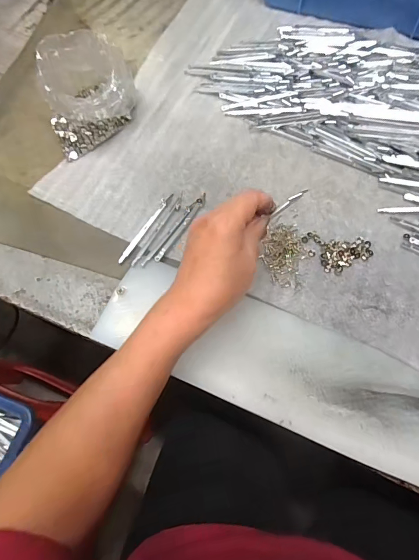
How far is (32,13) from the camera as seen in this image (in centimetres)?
52.4

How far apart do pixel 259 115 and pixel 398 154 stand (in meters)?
0.162

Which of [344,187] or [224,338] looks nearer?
[224,338]

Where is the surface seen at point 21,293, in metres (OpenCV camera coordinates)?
(-0.183, 0.013, 0.377)

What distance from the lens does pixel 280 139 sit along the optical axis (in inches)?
16.98

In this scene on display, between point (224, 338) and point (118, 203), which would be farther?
point (118, 203)

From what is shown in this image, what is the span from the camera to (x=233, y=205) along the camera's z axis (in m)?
0.285

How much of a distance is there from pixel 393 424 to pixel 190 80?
43.7 centimetres

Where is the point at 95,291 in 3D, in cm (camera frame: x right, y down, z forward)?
(-11.2, 1.1, 37.7)

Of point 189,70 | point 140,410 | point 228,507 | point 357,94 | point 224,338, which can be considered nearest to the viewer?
point 140,410

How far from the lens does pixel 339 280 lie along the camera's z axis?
1.198 feet

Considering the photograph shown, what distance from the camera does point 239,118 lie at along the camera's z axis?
17.53 inches

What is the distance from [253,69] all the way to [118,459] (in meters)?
0.427

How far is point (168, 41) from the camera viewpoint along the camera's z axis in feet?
1.612

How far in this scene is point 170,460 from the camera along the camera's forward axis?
38.3cm

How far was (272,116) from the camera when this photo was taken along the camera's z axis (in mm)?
437

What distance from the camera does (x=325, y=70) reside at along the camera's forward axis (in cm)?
43.5

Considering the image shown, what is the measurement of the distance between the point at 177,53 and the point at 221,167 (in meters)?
0.182

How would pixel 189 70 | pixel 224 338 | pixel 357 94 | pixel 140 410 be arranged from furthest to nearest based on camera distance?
pixel 189 70
pixel 357 94
pixel 224 338
pixel 140 410

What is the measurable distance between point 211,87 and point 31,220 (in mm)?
263

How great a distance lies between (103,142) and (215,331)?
0.256 meters

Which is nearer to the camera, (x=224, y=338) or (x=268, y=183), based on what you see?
(x=224, y=338)

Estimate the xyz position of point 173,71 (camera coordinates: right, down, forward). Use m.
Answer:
(-0.045, -0.261, 0.474)
